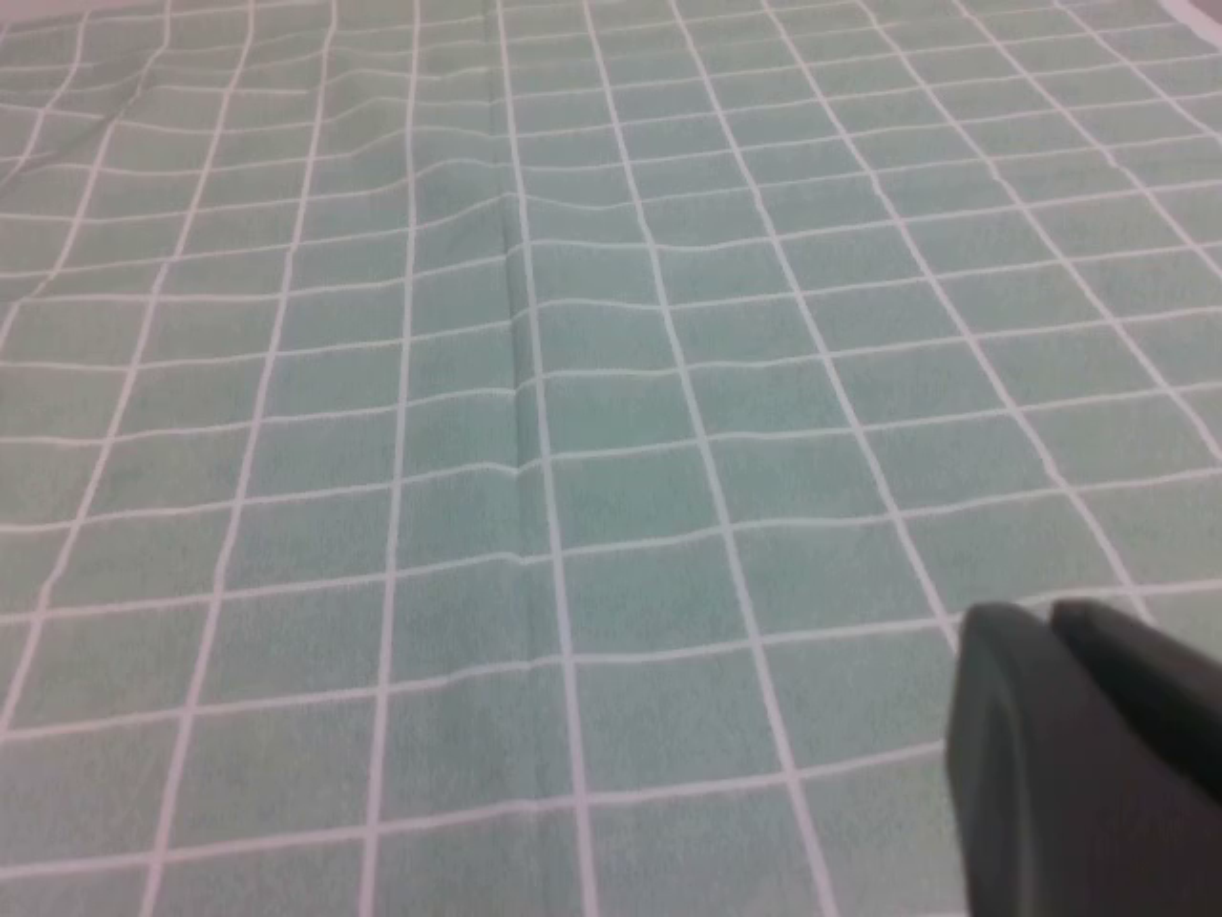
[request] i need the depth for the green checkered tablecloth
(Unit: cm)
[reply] 35.6
